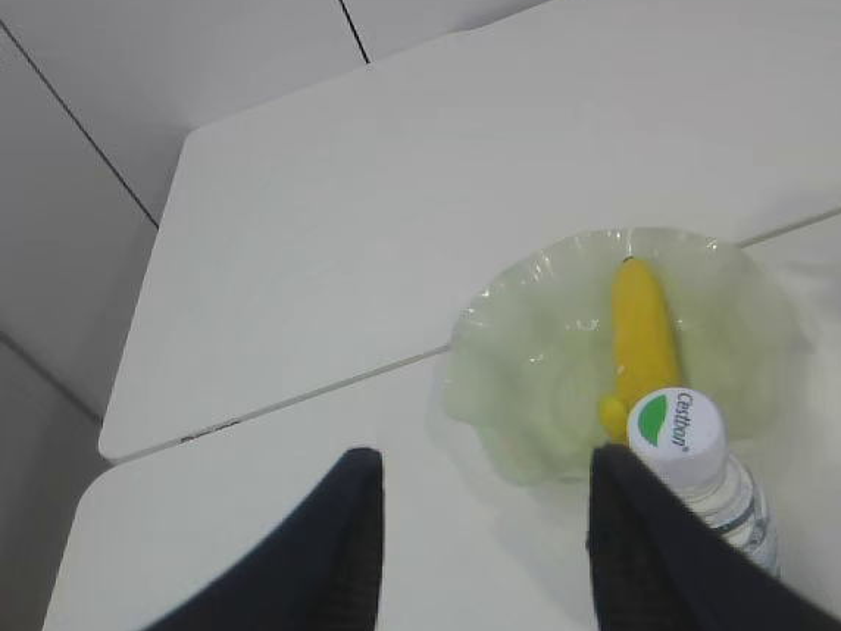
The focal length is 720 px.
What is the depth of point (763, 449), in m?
0.432
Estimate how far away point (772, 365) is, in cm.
41.1
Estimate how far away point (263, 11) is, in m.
0.950
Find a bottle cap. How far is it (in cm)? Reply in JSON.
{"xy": [674, 425], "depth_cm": 24.9}
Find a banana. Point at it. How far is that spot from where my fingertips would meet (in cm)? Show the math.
Where the fingertips would meet: at (485, 496), depth ≈ 12.0 cm
Banana: at (644, 349), depth ≈ 46.0 cm
Forward = object depth − fingertip depth = 46.0 − 12.0 = 34.0 cm
Right of the fingertips ≈ 10.8 cm
Down from the fingertips ≈ -0.4 cm
Straight-line distance = √(forward² + right² + down²) = √(34.0² + 10.8² + (-0.4)²) = 35.7 cm
